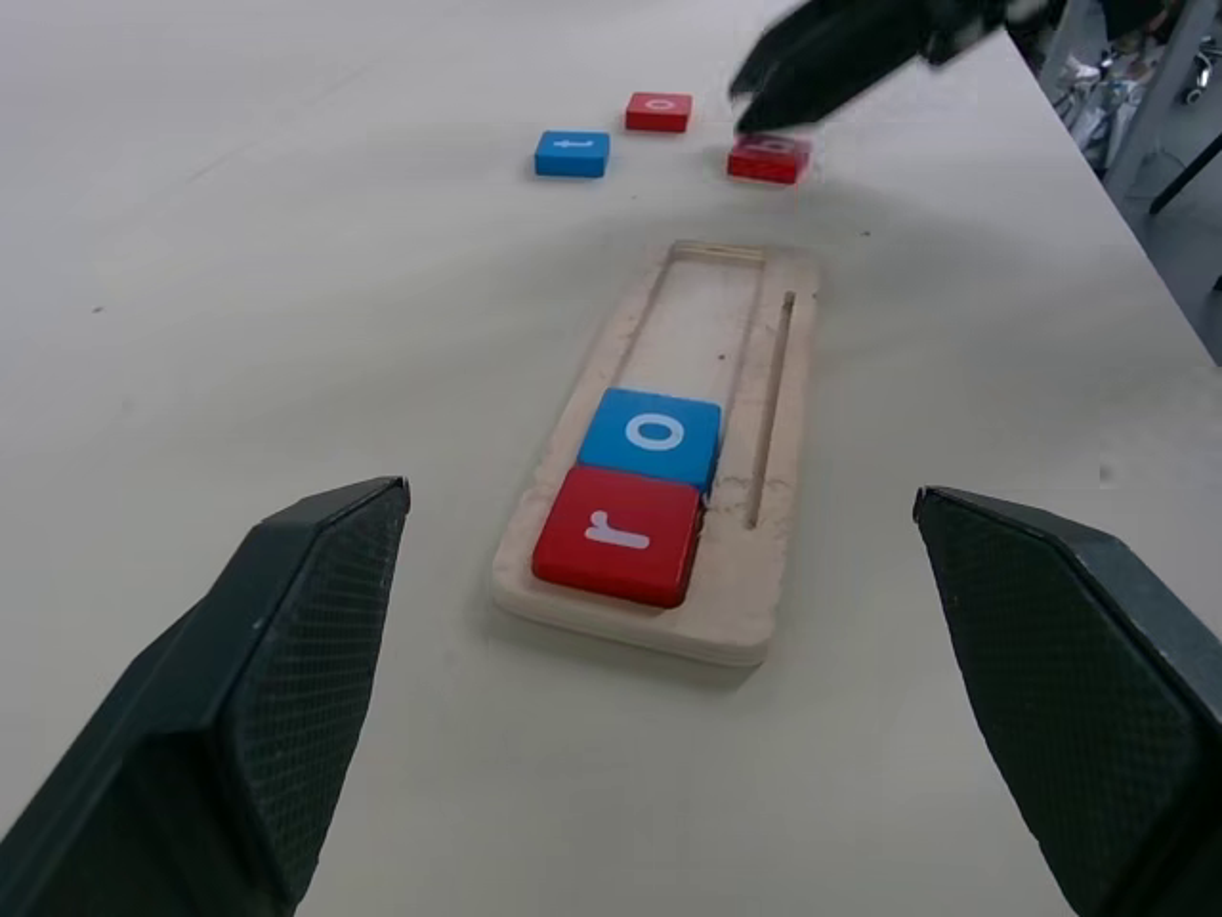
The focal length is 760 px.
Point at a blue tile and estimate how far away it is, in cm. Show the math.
Position in the image: (646, 434)
Opposite edges: (593, 422), (717, 448)
Apparent size = sqrt((717 - 593)^2 + (448 - 422)^2) = 127 px
True size: about 2.8 cm
Depth = focal length * true size / apparent size = 760 * 2.8 / 127 = 16.8 cm
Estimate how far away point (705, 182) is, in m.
0.299
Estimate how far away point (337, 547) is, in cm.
7.6
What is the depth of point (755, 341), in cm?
20.5
